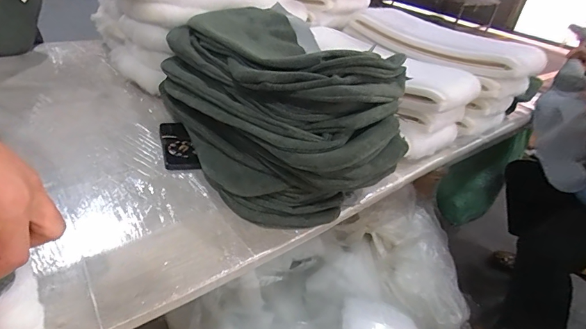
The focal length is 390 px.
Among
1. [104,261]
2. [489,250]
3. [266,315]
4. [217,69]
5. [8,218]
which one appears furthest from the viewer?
[489,250]

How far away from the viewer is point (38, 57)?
1010 millimetres

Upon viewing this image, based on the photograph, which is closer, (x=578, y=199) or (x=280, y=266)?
(x=280, y=266)

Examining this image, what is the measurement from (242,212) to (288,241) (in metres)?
0.09

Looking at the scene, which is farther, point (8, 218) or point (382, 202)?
point (382, 202)

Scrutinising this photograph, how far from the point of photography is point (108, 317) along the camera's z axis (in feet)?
1.46

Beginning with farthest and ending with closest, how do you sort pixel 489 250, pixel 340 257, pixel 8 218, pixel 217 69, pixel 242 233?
pixel 489 250
pixel 340 257
pixel 217 69
pixel 242 233
pixel 8 218

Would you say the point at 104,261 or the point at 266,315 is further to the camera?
the point at 266,315

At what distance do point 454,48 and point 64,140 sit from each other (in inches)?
34.49

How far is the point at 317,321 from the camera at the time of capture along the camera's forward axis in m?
0.98

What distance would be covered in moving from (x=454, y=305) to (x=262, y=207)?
74.8cm

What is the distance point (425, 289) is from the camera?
3.698 ft

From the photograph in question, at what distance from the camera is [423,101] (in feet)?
2.56

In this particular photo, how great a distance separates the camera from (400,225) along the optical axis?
3.942 ft

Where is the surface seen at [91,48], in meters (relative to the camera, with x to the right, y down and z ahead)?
(-0.624, -0.360, 1.129)

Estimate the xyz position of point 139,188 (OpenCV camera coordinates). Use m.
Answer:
(-0.257, 0.040, 0.631)

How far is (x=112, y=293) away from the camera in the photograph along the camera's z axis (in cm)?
46.7

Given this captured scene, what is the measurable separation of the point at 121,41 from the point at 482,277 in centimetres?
163.5

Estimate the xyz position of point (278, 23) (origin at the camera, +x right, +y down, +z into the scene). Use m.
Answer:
(-0.034, -0.324, 0.865)

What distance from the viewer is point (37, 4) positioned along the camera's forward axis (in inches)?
39.85

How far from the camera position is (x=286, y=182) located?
60.2cm

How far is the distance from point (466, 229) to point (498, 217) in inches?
5.87

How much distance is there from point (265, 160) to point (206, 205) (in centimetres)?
12.4
